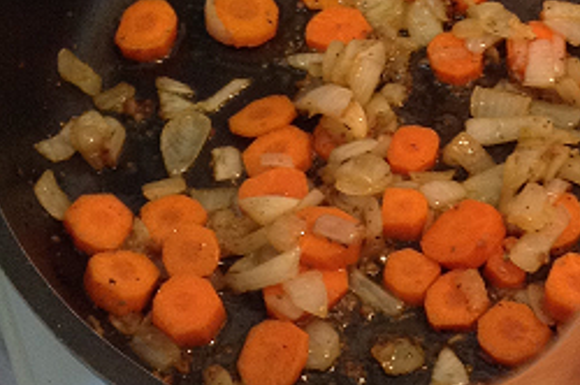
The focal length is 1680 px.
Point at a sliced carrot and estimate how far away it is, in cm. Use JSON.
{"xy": [465, 235], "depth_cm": 47.6}
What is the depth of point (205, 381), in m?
0.452
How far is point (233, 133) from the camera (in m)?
0.501
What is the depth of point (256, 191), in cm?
48.5
